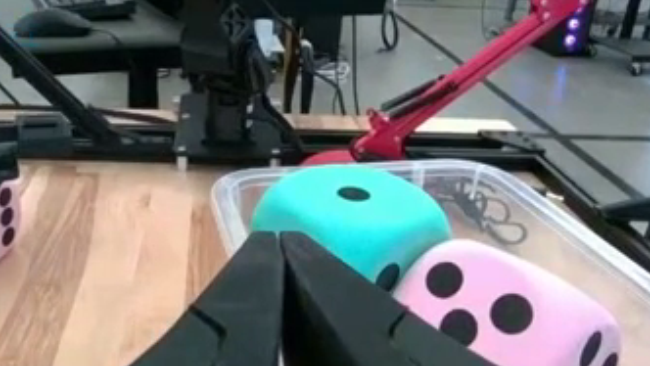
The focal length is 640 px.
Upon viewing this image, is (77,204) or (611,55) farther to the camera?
(611,55)

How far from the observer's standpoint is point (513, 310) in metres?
0.282

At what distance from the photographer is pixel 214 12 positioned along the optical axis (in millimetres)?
653

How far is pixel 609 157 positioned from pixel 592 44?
1.893m

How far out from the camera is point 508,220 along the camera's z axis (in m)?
0.408

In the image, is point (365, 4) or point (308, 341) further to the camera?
point (365, 4)

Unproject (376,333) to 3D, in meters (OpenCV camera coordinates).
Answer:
(0.005, 0.016, 0.072)

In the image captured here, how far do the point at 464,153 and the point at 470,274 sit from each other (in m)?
0.508

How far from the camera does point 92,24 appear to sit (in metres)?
1.017

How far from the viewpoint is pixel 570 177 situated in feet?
2.535

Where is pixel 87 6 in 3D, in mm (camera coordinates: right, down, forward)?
(-406, -302, 1029)

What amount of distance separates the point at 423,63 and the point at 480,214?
367.4 cm

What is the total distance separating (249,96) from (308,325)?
2.181ft

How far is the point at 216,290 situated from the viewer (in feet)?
0.264

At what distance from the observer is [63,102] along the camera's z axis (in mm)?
687

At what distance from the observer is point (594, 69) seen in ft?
15.043

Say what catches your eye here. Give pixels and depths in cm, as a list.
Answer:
- table (96,243): 56.0 cm

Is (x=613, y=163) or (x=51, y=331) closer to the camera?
(x=51, y=331)
